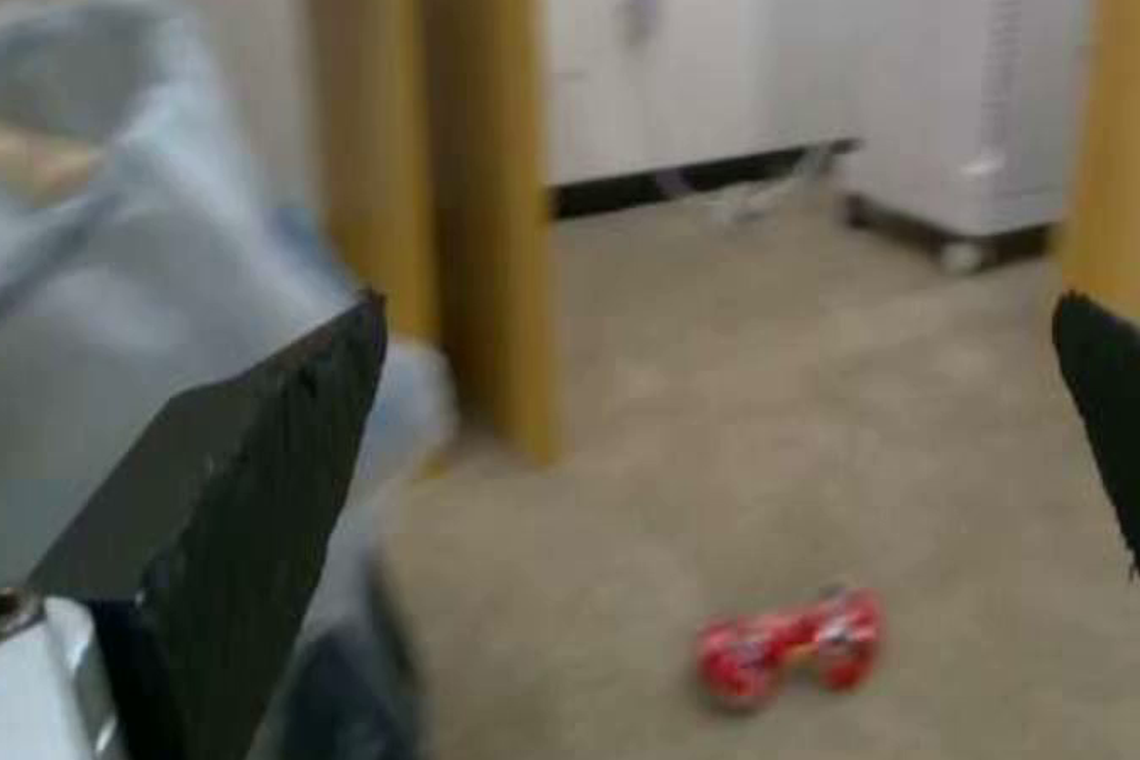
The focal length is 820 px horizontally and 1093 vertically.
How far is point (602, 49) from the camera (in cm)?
160.9
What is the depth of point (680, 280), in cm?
126.1
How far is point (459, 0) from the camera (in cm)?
77.0
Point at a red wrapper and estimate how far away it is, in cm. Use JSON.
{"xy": [789, 642], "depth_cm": 59.1}
